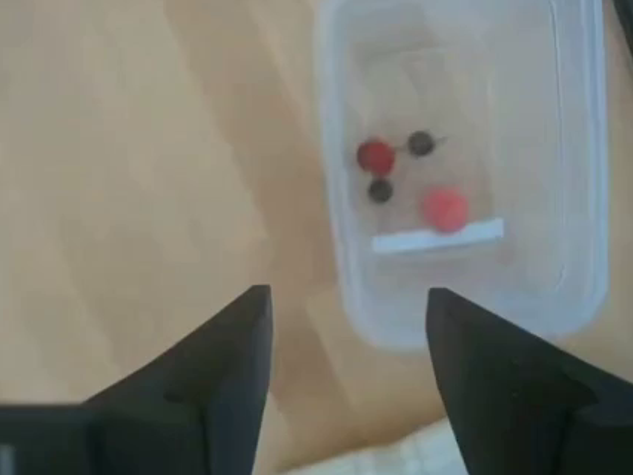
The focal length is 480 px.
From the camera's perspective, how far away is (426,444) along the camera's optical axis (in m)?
0.30

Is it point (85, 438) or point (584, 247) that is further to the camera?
point (584, 247)

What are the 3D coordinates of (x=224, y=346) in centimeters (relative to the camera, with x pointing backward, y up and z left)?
(-7.5, -1.7, 1.4)

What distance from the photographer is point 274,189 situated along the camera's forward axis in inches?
12.06

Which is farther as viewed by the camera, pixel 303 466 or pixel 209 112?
pixel 303 466

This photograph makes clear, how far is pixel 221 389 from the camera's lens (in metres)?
0.07

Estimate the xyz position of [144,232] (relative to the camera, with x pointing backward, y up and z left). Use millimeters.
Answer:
(-316, 3, 114)

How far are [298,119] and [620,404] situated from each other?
0.856ft

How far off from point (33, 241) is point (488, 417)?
0.33m

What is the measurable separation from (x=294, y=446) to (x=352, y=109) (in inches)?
9.06

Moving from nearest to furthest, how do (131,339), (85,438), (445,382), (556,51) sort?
(85,438) → (445,382) → (556,51) → (131,339)

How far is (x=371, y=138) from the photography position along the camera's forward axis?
29.7 centimetres

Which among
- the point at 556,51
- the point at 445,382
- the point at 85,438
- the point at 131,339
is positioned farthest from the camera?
the point at 131,339

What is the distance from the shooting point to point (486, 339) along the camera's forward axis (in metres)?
0.08

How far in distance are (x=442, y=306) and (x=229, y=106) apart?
0.779ft

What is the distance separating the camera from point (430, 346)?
0.340 ft

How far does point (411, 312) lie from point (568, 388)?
254mm

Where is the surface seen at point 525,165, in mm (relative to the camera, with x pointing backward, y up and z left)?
(-295, 44, -127)

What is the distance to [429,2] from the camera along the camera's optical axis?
0.28 meters

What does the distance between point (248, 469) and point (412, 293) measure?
24.0 cm

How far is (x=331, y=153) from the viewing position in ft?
0.99

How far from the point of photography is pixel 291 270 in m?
0.31

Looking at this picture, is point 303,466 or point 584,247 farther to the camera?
point 303,466
